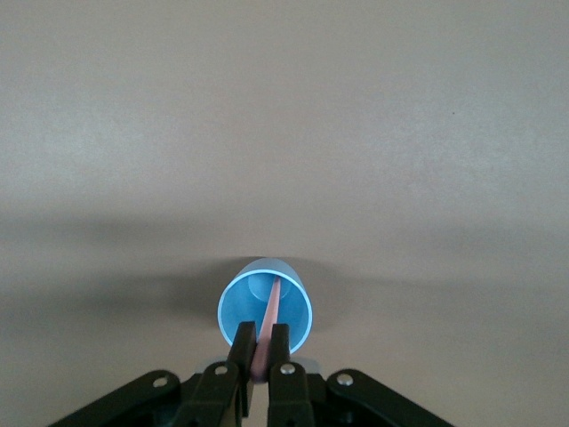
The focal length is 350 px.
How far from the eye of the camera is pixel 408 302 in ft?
1.282

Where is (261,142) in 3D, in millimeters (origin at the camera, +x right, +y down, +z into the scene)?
(-27, -78, 372)

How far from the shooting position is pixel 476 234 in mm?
384

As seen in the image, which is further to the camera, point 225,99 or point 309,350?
point 309,350

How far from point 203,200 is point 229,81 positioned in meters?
0.131

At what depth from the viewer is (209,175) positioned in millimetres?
375

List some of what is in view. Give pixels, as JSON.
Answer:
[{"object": "chopstick", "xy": [268, 324]}]

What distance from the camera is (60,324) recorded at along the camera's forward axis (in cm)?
38.9

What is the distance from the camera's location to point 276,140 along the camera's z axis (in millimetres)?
372

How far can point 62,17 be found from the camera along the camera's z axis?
0.357m

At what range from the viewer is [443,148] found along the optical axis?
0.374 m

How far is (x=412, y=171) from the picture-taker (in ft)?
1.236

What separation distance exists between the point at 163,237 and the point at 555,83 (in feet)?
1.507

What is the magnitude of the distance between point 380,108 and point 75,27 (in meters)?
0.334

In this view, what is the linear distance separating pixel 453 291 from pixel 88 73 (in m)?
0.468

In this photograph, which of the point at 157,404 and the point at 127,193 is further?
the point at 127,193

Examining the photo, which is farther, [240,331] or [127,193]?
[127,193]

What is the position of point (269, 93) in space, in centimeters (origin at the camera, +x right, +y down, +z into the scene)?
(-1.8, -12.9, 36.7)
